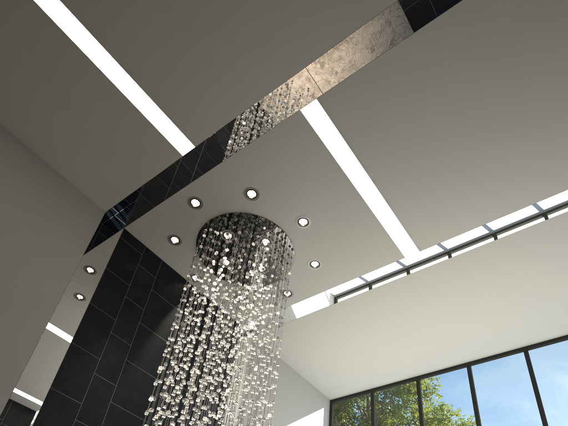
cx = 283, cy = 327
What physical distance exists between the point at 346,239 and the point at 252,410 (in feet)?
9.47

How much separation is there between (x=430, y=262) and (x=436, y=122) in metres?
1.89

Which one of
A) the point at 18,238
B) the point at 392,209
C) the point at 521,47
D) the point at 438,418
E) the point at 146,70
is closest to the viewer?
the point at 521,47

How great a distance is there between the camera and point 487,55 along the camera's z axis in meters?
4.20

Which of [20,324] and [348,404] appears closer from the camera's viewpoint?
[20,324]

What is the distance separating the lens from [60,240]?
17.5ft

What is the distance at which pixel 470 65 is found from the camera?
14.0ft

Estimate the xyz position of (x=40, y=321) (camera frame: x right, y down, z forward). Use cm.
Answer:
(-246, -6, 484)

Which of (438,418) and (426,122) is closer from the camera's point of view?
(426,122)

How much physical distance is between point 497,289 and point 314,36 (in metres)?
3.96

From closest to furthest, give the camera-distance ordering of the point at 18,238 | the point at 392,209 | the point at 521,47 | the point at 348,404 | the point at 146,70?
the point at 521,47
the point at 146,70
the point at 18,238
the point at 392,209
the point at 348,404

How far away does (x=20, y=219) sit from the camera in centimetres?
503

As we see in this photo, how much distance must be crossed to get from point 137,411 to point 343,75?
411cm

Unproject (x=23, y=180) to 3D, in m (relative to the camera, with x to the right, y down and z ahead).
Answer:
(-2.84, -1.60, 5.20)

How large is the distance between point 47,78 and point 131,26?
1.09 metres

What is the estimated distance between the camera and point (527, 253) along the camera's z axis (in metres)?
5.88

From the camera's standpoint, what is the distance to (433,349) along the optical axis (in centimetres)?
756

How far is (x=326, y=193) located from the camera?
18.0 feet

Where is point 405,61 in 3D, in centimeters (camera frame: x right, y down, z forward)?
(109, -239, 430)

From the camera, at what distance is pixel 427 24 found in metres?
4.06

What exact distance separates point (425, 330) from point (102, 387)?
4.62m

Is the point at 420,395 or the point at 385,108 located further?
the point at 420,395

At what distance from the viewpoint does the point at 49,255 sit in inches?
203
